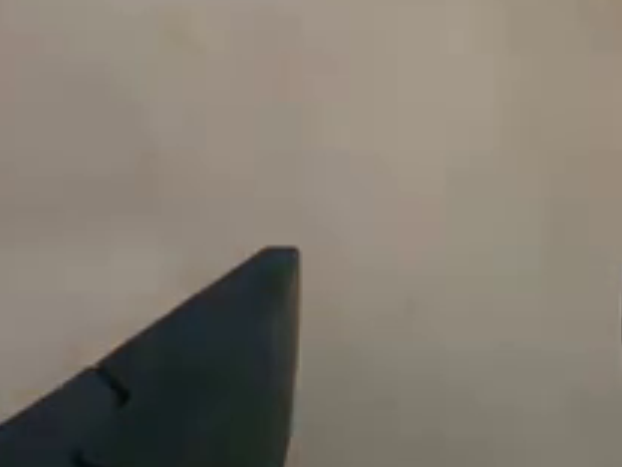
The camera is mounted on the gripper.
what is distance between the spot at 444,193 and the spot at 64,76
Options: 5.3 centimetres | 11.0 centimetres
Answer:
5.3 centimetres
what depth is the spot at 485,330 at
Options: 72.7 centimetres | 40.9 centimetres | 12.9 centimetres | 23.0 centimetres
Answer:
12.9 centimetres
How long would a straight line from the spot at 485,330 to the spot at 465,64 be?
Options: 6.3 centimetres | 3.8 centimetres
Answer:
3.8 centimetres
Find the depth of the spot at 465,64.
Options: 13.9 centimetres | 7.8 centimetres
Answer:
13.9 centimetres
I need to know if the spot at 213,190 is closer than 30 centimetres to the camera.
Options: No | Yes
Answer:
Yes
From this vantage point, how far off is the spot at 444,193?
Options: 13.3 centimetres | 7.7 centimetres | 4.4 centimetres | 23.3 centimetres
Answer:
13.3 centimetres
